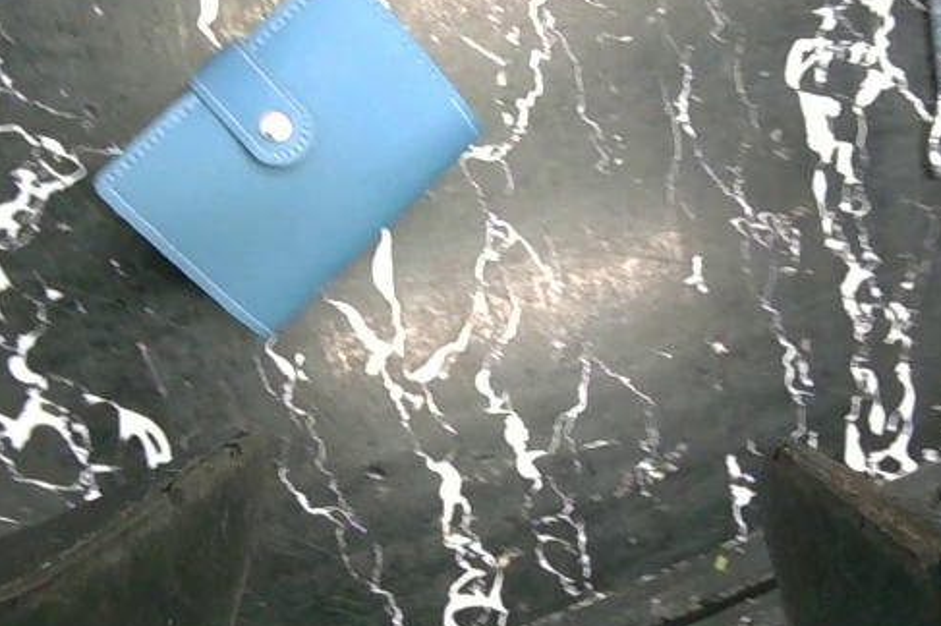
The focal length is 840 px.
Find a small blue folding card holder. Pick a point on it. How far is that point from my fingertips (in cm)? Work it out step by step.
Where the fingertips would meet: at (508, 451), depth ≈ 14.9 cm
Small blue folding card holder: at (317, 126), depth ≈ 26.3 cm
Ahead = object depth − fingertip depth = 26.3 − 14.9 = 11.4 cm
Right of the fingertips ≈ -6.2 cm
Down from the fingertips ≈ -8.9 cm
Total distance = √(ahead² + right² + down²) = √(11.4² + (-6.2)² + (-8.9)²) = 15.7 cm
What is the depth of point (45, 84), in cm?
26.4
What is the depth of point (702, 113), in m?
0.34
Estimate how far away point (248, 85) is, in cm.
25.3
